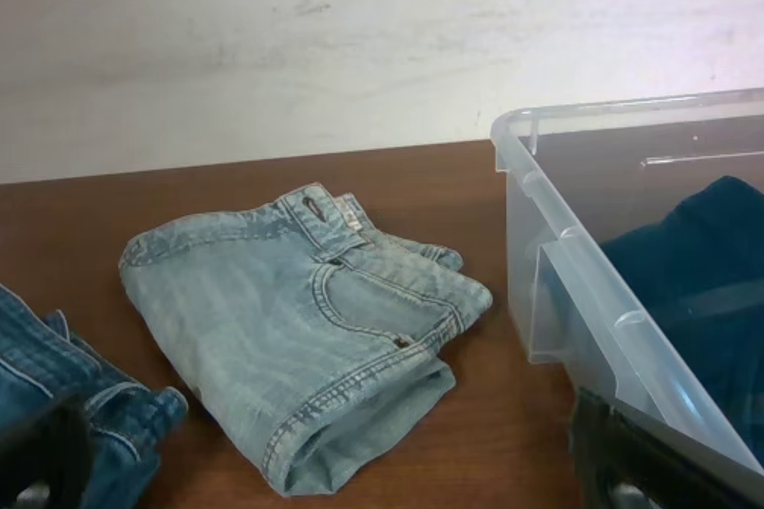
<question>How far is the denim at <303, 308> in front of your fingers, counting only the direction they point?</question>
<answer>209 mm</answer>
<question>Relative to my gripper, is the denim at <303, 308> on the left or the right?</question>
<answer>Left</answer>
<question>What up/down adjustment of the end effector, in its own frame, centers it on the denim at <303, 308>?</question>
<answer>Down 115 mm</answer>
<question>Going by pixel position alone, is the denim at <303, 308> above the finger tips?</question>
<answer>Yes</answer>
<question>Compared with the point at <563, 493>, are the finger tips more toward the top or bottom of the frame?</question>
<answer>Top</answer>
